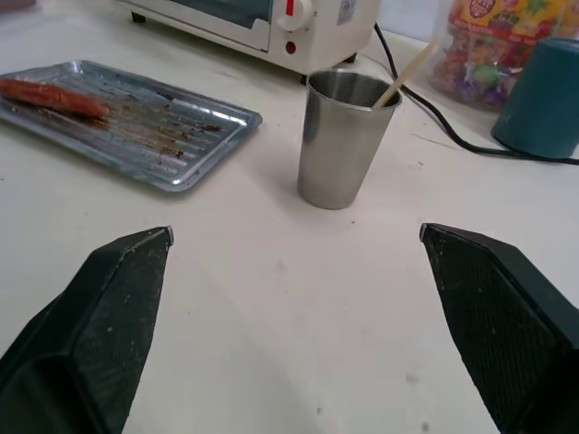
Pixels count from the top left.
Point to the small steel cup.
(340, 137)
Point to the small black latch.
Not in view
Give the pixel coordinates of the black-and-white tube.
Not visible
